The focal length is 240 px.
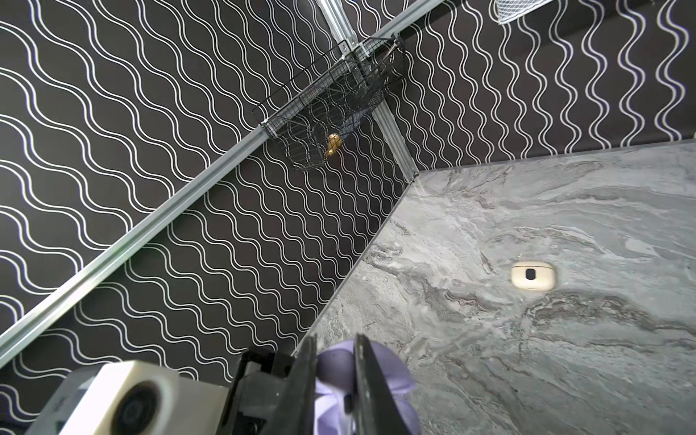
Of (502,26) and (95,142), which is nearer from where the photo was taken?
(95,142)

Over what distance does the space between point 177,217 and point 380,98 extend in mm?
521

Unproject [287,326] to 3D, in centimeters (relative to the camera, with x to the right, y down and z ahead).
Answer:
(-11.9, 26.9, 60.4)

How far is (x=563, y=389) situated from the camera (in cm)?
28.3

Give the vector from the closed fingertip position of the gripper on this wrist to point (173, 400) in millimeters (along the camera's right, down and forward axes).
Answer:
(-78, 36, 24)

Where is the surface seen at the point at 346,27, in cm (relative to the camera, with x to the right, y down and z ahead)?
(3.0, -46.7, 65.8)

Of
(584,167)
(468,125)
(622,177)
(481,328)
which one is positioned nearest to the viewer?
(481,328)

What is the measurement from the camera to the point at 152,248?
435 millimetres

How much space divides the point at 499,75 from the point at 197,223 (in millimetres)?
709

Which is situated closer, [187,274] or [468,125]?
[187,274]

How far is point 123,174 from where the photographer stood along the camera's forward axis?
409 mm

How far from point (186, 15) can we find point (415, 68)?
1.735 ft

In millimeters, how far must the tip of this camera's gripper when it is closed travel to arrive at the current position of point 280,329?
560

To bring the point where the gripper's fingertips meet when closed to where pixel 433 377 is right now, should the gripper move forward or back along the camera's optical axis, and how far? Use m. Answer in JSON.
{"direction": "forward", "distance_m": 0.270}

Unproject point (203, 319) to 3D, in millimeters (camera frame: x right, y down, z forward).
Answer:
(-266, 204, 489)

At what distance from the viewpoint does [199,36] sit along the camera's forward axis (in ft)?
1.55

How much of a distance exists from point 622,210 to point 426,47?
1.602ft

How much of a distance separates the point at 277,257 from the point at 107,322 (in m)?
0.31

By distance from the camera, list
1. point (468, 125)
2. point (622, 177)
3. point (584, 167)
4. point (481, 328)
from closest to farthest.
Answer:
point (481, 328) → point (622, 177) → point (584, 167) → point (468, 125)

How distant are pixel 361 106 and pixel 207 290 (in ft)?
1.71

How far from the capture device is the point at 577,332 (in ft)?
1.02

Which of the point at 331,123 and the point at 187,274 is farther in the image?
the point at 331,123

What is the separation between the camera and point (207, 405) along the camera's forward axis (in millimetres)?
143

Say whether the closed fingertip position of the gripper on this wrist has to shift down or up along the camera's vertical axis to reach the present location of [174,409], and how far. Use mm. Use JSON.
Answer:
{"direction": "down", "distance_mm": 42}

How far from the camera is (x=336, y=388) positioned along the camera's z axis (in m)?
0.07

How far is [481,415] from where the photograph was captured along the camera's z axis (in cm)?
30.6

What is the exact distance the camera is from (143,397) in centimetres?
11.0
